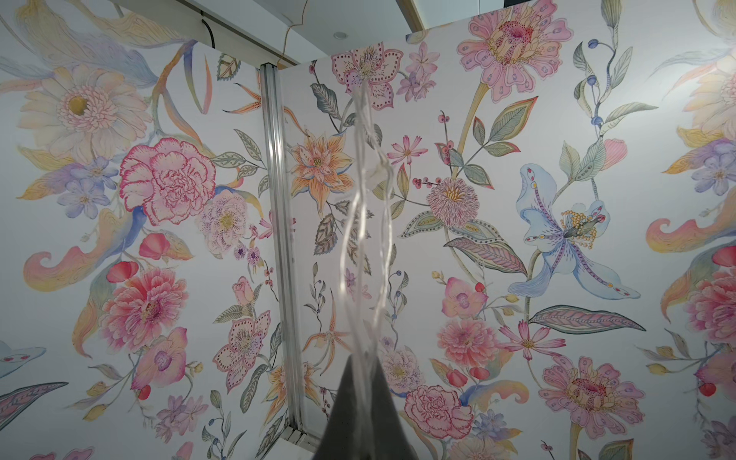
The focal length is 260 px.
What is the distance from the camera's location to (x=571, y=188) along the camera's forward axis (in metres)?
0.446

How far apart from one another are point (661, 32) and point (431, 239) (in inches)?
17.69

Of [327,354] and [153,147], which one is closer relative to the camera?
[153,147]

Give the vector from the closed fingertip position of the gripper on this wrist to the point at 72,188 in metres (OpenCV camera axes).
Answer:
(-0.407, -0.097, 0.263)

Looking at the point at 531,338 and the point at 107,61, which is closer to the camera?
the point at 107,61

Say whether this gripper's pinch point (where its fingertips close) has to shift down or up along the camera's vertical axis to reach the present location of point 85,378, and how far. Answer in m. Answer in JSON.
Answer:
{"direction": "down", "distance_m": 0.160}

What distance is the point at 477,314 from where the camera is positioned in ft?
1.780

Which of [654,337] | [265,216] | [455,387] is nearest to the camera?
[654,337]

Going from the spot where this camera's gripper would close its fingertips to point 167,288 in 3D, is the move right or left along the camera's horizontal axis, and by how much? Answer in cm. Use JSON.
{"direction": "left", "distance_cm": 36.1}

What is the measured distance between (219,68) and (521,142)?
622mm

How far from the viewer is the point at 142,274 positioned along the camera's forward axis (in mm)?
436

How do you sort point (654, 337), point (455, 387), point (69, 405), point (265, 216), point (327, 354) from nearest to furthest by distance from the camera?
point (69, 405), point (654, 337), point (455, 387), point (265, 216), point (327, 354)

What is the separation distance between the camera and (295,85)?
2.087ft

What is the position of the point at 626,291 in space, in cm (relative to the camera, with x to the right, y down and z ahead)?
(44.3, 10.6, 43.5)

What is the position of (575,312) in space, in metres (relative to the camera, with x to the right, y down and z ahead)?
(0.384, 0.150, 0.469)

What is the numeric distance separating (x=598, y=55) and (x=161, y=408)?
93.0 cm

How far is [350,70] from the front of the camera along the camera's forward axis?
573 mm

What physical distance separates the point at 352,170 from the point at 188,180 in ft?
1.094

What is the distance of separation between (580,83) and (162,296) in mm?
794

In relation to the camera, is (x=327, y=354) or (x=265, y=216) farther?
(x=327, y=354)

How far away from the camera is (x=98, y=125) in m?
0.381

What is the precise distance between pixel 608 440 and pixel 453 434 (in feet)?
0.946

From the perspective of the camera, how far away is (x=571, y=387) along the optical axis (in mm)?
490

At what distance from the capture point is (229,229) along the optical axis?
0.584 meters

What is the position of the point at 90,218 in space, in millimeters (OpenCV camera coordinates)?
(-400, -8, 375)

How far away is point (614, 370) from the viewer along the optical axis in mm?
457

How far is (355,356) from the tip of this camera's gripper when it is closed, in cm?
0.7
